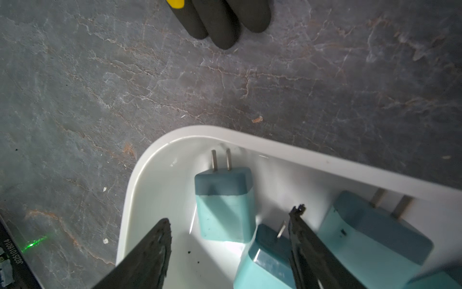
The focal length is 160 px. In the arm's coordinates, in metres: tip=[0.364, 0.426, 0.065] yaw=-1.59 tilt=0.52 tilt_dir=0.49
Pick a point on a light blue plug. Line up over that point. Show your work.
Light blue plug: pixel (225, 198)
Going straight down, the gripper lands at: (236, 217)
Gap right in the picture ≈ -0.008 m
Gap up in the picture ≈ 0.013 m
Picture right, in the arm's axes = (cos(yaw), sin(yaw)) = (cos(-1.59), sin(-1.59)) = (-0.019, -1.000)
Picture up, in the arm's axes = (-sin(yaw), cos(yaw)) = (1.000, -0.019)
Move = gap right × picture right + gap up × picture up = -0.008 × (-0.019, -1.000) + 0.013 × (1.000, -0.019) = (0.013, 0.008) m
Target = tip + move = (0.364, 0.426) + (0.013, 0.008) = (0.377, 0.434) m
Length of the move = √(0.013² + 0.008²) = 0.015 m
Lined up already (within 0.02 m)? 0.015 < 0.02, so yes
